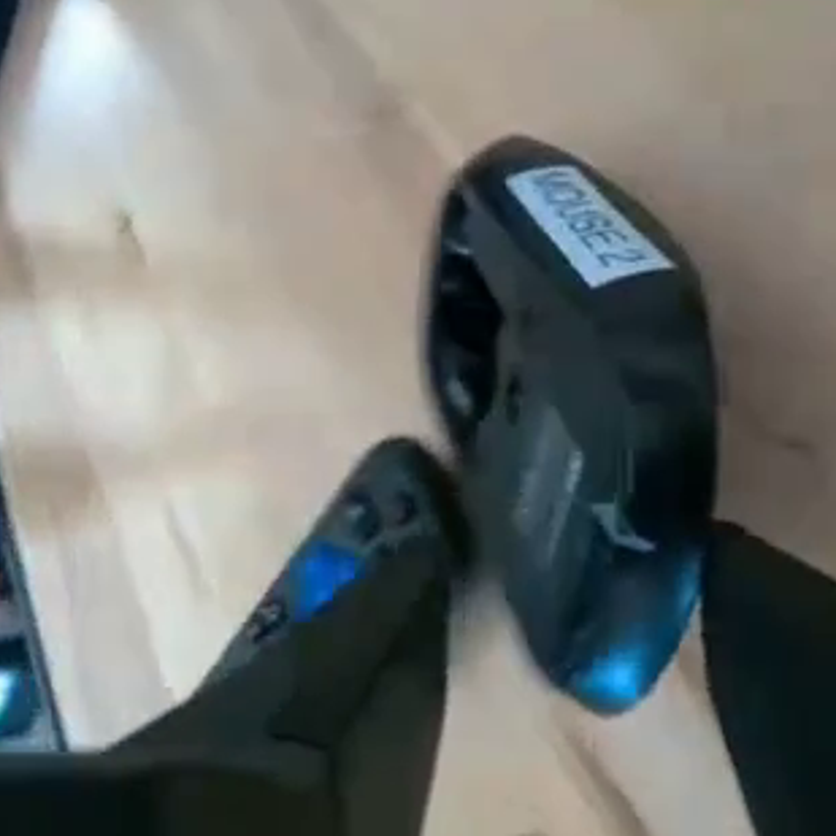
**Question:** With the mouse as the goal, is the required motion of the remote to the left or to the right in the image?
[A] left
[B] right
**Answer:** [B]

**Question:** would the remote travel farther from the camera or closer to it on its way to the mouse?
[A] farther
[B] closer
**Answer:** [B]

